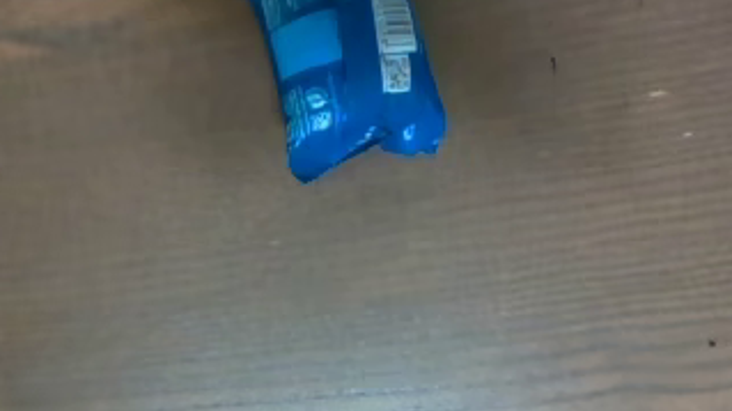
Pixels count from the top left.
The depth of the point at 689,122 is 27.9 cm.
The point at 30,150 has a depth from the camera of 26.8 cm.
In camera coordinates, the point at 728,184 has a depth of 27.8 cm.
